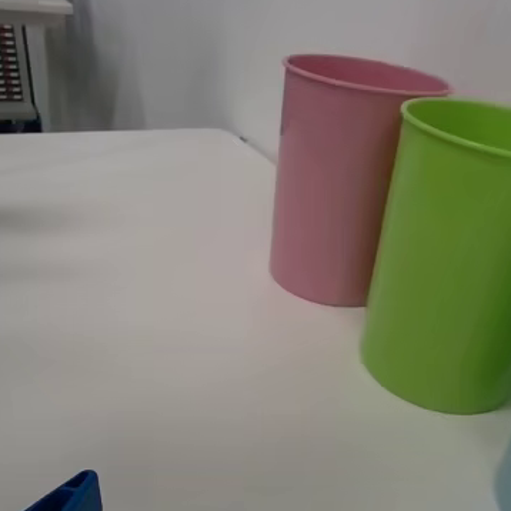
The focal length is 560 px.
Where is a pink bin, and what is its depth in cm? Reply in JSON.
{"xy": [340, 133], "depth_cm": 49.6}
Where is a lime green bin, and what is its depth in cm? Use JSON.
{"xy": [480, 230], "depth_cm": 38.3}
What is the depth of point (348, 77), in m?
0.61
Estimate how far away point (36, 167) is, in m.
0.80
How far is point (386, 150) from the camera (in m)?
0.50
